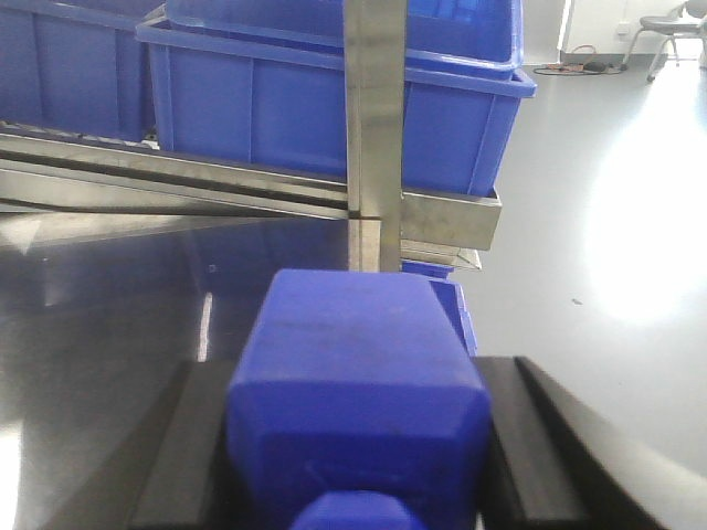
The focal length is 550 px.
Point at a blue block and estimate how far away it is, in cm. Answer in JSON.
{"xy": [357, 392], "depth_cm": 7.9}
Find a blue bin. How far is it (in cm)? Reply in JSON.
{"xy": [74, 66], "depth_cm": 71.7}
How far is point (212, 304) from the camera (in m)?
0.512
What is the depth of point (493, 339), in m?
1.573
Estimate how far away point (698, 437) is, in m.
1.253
